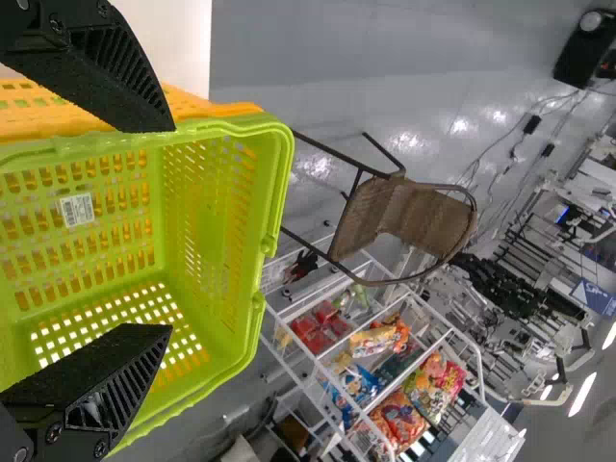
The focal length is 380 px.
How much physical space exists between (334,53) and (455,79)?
116.5 cm

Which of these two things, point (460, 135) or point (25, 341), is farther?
point (460, 135)

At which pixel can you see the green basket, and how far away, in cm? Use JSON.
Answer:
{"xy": [207, 192], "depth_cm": 40.4}

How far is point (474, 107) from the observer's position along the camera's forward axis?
9.174 feet

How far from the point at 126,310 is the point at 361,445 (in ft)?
4.665

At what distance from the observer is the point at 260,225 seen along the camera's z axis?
0.363m

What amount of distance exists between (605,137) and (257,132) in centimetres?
927.2

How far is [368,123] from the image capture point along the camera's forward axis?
2.014 meters

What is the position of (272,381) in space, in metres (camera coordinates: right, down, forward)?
(-0.300, 1.351, 3.297)

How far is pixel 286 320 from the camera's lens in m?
1.816

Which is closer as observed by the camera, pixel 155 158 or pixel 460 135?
pixel 155 158

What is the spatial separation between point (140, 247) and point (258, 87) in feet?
3.469

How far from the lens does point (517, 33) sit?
8.401ft

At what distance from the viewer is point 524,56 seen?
2851mm

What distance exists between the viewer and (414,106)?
2.223 m

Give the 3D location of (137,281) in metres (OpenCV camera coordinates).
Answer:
(-0.243, 0.078, 0.538)

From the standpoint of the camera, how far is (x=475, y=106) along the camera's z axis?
279.8 cm

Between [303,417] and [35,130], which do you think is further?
[303,417]
